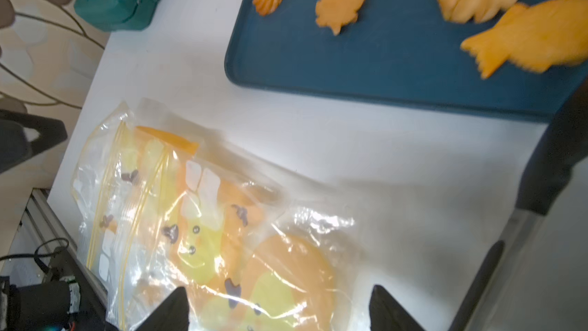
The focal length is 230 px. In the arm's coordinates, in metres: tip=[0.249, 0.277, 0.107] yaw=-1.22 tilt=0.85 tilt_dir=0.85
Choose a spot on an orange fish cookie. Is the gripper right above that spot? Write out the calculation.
Orange fish cookie: at (550, 34)
Spot straight below the gripper: (337, 271)
Offset right in the image ≈ 0.136 m
Offset up in the image ≈ 0.131 m
Image right, in the arm's axes = (cos(yaw), sin(yaw)) = (cos(-1.22), sin(-1.22)) = (0.344, -0.939)
Image up, in the arm's axes = (-sin(yaw), cos(yaw)) = (0.939, 0.344)
Move = offset right × image right + offset up × image up = 0.136 × (0.344, -0.939) + 0.131 × (0.939, 0.344) = (0.170, -0.083) m
Target = tip + move = (0.249, 0.277) + (0.170, -0.083) = (0.419, 0.194) m
Distance to move = √(0.170² + (-0.083)²) = 0.189 m
Lined up (within 0.02 m)? 0.189 ≥ 0.02, so no
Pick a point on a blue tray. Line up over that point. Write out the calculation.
Blue tray: at (393, 60)
Spot straight below the gripper: (337, 271)
Offset right in the image ≈ 0.055 m
Offset up in the image ≈ 0.150 m
Image right, in the arm's axes = (cos(yaw), sin(yaw)) = (cos(-1.22), sin(-1.22)) = (0.344, -0.939)
Image up, in the arm's axes = (-sin(yaw), cos(yaw)) = (0.939, 0.344)
Move = offset right × image right + offset up × image up = 0.055 × (0.344, -0.939) + 0.150 × (0.939, 0.344) = (0.160, 0.000) m
Target = tip + move = (0.249, 0.277) + (0.160, 0.000) = (0.409, 0.277) m
Distance to move = √(0.160² + 0.000²) = 0.160 m
Lined up to begin with (within 0.02 m)? 0.160 ≥ 0.02, so no
